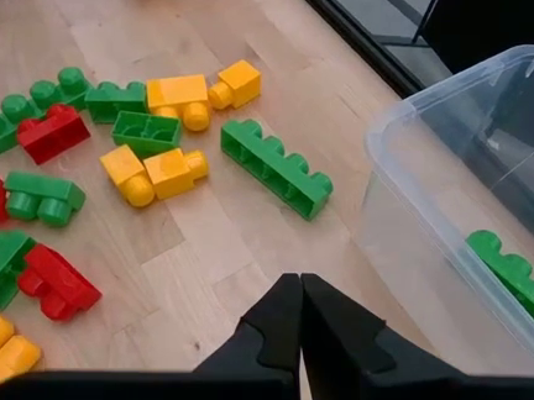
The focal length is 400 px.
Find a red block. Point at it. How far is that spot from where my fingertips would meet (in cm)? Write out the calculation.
Where the fingertips would meet: at (302, 285), depth ≈ 10.9 cm
Red block: at (52, 282), depth ≈ 32.7 cm
Forward = object depth − fingertip depth = 32.7 − 10.9 = 21.8 cm
Right of the fingertips ≈ -18.5 cm
Down from the fingertips ≈ 3.5 cm
Straight-line distance = √(forward² + right² + down²) = √(21.8² + (-18.5)² + 3.5²) = 28.8 cm
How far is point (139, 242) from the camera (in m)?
0.379
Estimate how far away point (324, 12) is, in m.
0.529
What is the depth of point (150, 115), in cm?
40.0
